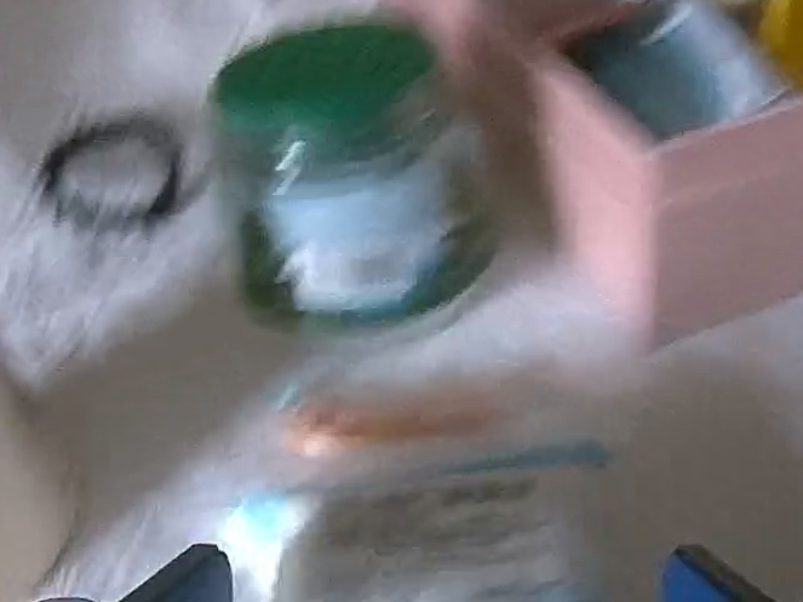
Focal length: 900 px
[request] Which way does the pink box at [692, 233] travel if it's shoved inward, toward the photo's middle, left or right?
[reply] left
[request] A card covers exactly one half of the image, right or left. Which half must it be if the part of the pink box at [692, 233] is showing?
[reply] left
